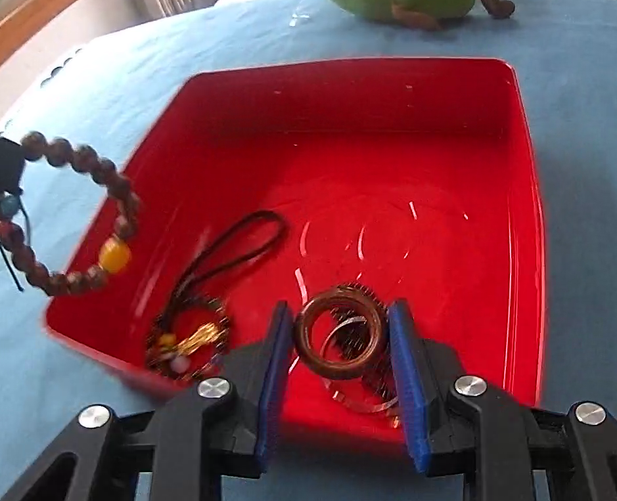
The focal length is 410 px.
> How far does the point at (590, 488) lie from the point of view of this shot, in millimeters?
46 millimeters
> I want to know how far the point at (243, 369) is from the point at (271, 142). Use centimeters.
26.4 centimeters
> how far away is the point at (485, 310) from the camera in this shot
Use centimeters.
20.7 centimeters
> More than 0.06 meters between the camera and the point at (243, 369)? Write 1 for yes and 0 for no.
1
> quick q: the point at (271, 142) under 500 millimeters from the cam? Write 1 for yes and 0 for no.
1
